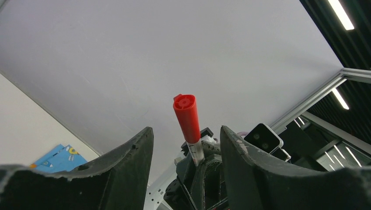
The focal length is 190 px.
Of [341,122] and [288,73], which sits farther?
[341,122]

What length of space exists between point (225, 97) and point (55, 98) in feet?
2.194

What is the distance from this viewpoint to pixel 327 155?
4009mm

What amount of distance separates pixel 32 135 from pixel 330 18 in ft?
9.152

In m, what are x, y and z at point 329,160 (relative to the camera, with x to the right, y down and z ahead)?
(2.965, 1.150, 3.926)

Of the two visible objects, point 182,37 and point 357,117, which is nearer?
point 182,37

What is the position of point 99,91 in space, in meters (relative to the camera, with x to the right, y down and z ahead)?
(-0.346, -0.052, 0.732)

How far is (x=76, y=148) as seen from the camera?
0.666 meters

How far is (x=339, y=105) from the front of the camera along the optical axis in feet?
10.758

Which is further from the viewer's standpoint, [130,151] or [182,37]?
[182,37]

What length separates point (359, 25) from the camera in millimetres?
1871

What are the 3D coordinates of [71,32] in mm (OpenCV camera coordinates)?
(-419, -259, 667)

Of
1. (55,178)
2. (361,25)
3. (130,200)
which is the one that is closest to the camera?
(55,178)

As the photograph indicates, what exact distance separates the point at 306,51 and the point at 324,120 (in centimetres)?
428.0

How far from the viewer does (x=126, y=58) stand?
2.284 feet

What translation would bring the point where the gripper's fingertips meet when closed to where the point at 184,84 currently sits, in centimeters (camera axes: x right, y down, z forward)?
(-1.2, -9.7, 57.9)

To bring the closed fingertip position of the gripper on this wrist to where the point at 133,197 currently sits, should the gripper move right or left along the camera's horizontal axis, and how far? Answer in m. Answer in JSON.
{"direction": "left", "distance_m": 0.025}

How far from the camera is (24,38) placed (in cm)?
66.9

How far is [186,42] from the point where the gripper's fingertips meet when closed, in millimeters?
587

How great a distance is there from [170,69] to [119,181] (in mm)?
658

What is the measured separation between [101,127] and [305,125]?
5180mm

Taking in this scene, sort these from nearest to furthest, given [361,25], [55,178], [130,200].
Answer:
[55,178] < [130,200] < [361,25]

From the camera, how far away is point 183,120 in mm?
104

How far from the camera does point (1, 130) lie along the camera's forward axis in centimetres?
51.5

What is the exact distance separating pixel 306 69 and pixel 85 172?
830mm

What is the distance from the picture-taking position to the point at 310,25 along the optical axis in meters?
0.668

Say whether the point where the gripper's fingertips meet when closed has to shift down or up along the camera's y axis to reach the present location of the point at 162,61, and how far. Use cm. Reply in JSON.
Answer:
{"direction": "up", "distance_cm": 18.1}
